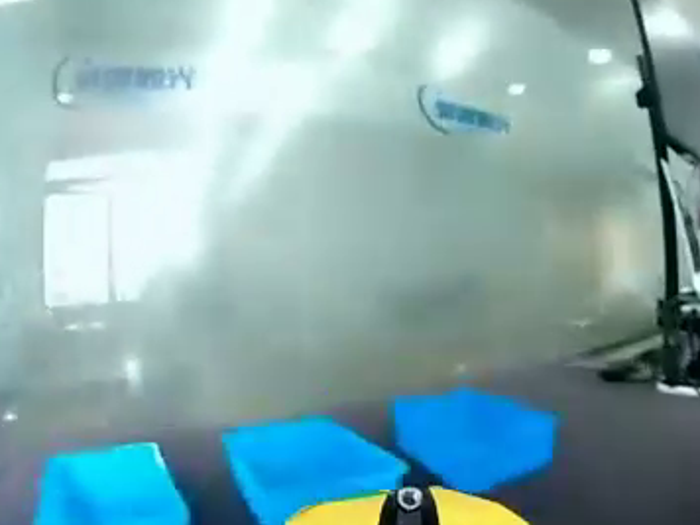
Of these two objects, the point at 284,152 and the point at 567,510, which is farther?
the point at 284,152

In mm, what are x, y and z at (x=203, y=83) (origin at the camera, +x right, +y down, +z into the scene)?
(-237, -287, 594)

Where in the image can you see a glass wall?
[278,156]

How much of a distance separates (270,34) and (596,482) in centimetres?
78.0

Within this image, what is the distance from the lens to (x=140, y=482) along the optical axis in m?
0.32

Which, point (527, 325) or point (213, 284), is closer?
point (213, 284)

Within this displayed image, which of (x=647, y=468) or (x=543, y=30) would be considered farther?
(x=543, y=30)

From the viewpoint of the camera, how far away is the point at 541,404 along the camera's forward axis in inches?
21.66

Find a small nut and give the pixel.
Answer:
(409, 500)

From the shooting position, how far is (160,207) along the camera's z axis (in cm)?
56.3

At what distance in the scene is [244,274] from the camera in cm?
60.9

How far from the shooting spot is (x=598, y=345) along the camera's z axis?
94.9cm

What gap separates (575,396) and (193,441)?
0.57m

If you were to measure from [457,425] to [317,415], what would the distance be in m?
0.25

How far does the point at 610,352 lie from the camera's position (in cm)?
97.0

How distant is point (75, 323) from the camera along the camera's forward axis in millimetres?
503

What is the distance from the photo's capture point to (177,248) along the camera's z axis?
0.57m

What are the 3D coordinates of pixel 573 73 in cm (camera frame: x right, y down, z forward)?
(60.1, -55.9, 97.5)

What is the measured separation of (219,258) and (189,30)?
0.39 m
